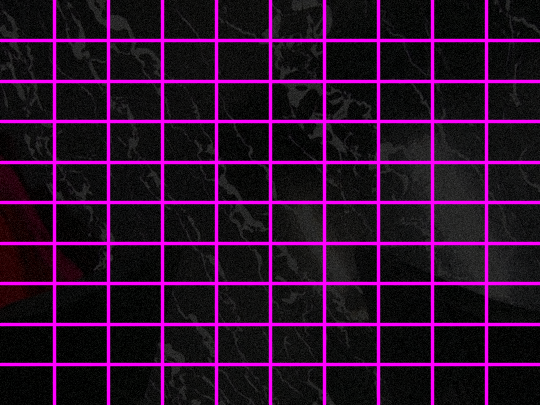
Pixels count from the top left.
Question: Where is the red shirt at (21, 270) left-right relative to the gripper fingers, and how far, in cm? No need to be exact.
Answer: 24 cm to the left

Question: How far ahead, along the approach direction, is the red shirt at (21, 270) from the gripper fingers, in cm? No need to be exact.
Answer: 8 cm

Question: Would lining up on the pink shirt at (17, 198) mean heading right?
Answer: no

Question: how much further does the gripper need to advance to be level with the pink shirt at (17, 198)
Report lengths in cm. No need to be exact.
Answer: 15 cm

